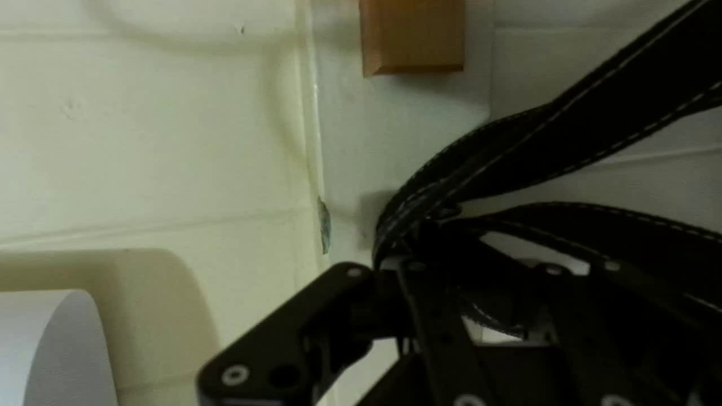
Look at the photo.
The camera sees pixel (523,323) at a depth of 95 mm.
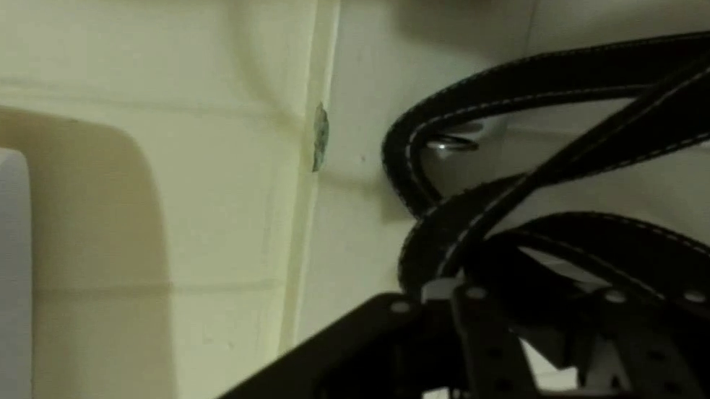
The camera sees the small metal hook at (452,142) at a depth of 238 mm.
